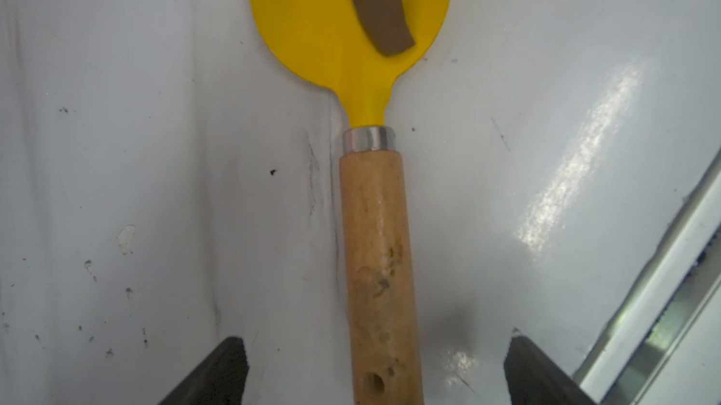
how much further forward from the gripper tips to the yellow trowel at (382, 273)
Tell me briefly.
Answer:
About 1.2 cm along the axis.
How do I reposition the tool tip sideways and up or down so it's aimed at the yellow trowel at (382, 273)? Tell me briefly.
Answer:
0.1 cm right and 1.9 cm up, roughly.
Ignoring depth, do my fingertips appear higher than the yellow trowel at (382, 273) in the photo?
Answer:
No.
